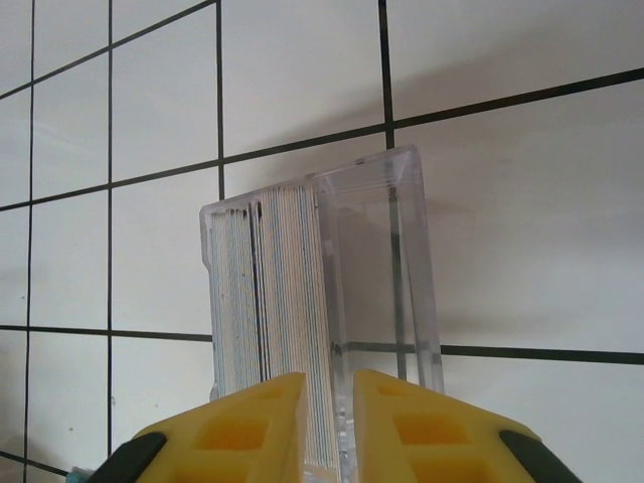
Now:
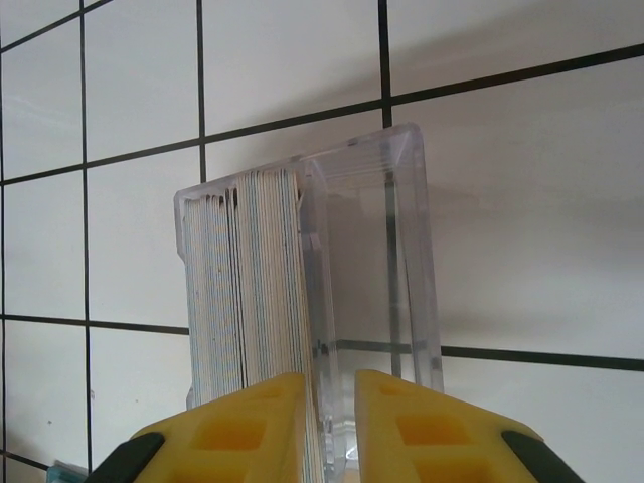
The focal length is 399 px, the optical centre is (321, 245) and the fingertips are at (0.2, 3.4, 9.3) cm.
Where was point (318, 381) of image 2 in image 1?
[333, 380]
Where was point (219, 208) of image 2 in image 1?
[243, 221]
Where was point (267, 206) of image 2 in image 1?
[288, 218]
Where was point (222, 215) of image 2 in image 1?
[246, 227]
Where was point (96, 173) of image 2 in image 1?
[120, 192]
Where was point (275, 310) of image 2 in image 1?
[295, 314]
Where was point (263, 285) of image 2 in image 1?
[284, 290]
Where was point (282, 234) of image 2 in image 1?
[301, 243]
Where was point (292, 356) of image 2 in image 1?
[311, 357]
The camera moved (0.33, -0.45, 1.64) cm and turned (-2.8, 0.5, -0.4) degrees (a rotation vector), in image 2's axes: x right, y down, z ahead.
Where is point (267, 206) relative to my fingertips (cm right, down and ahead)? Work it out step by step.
In image 1: (288, 218)
Lens distortion: small
With the camera's turn undone = (288, 218) rotated by (2.8, -0.5, 0.4) degrees = (285, 198)
Disparity in x = 285 - 267 = 18 px
Pixels from centre = 285 - 321 = -36 px
Depth = (focal length * move right - pixels from centre * move ahead) / disparity = (399 * 0.33 - (-36) * 1.64) / 18 = (131.67 - (-59.04)) / 18 = 190.71 / 18 = 10.6 cm
Right of the camera = (x - centre x) * depth / focal length = (267 - 321) * 10.6 / 399 = -1.4 cm
Down from the camera = (y - centre y) * depth / focal length = (206 - 245) * 10.6 / 399 = -1.0 cm
Offset = (right, down, depth) - fingertips = (-1.4, -1.0, 10.6) - (0.2, 3.4, 9.3) = (-1.6, -4.4, 1.3) cm
Between the fingers? no
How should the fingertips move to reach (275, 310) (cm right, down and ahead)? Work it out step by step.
In image 1: (295, 314)
Lens distortion: small
With the camera's turn undone = (295, 314) rotated by (2.8, -0.5, 0.4) degrees = (291, 294)
Disparity in x = 291 - 275 = 16 px
Pixels from centre = 291 - 321 = -30 px
Depth = (focal length * move right - pixels from centre * move ahead) / disparity = (399 * 0.33 - (-30) * 1.64) / 16 = (131.67 - (-49.2)) / 16 = 180.87 / 16 = 11.3 cm
Right of the camera = (x - centre x) * depth / focal length = (275 - 321) * 11.3 / 399 = -1.3 cm
Down from the camera = (y - centre y) * depth / focal length = (310 - 245) * 11.3 / 399 = 1.8 cm
Offset = (right, down, depth) - fingertips = (-1.3, 1.8, 11.3) - (0.2, 3.4, 9.3) = (-1.5, -1.6, 2.0) cm
Between the fingers? no
